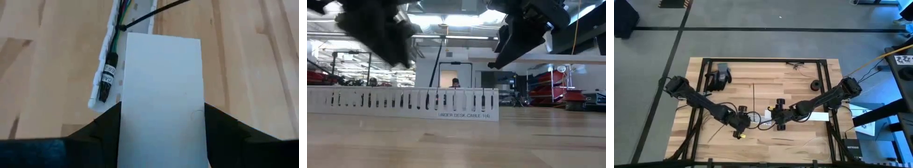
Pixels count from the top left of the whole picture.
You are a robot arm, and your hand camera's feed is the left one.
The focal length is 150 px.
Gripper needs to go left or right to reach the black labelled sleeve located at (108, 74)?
left
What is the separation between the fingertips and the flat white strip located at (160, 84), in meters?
approx. 0.027 meters
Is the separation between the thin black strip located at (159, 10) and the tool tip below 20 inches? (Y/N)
Y
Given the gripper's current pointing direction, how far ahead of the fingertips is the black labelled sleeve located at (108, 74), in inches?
approx. 3.2 inches
